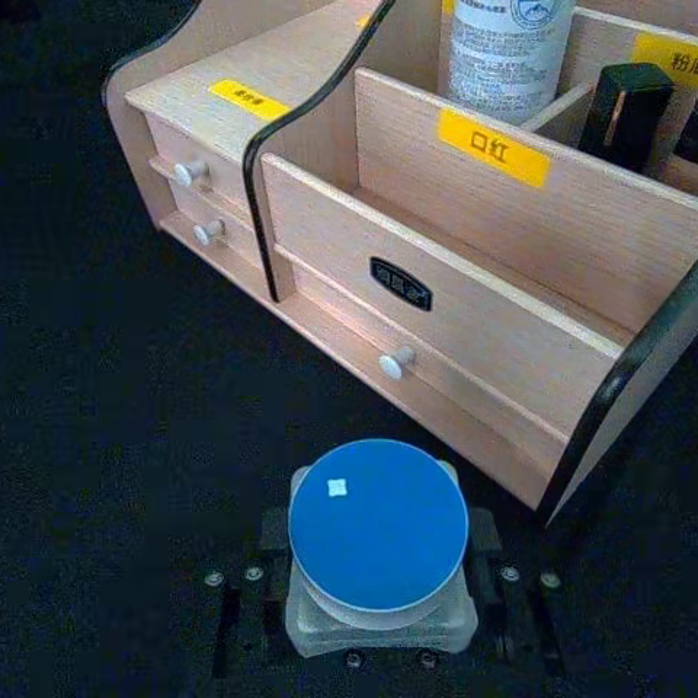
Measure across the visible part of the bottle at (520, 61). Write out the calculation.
Real span ≈ 4.2 cm
Endpoints: (452, 58), (562, 63)
Span in the image = sqrt((562 - 452)^2 + (63 - 58)^2) = 110 px
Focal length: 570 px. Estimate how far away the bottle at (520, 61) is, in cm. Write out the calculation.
Distance = focal length * real span / span in the image = 570 * 4.2 / 110 = 21.8 cm
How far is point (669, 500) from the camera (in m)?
0.224
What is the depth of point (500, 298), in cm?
18.0
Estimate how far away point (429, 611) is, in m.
0.135
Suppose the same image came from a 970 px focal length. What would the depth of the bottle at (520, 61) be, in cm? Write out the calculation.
Distance = focal length * real span / span in the image = 970 * 4.2 / 110 = 37.0 cm
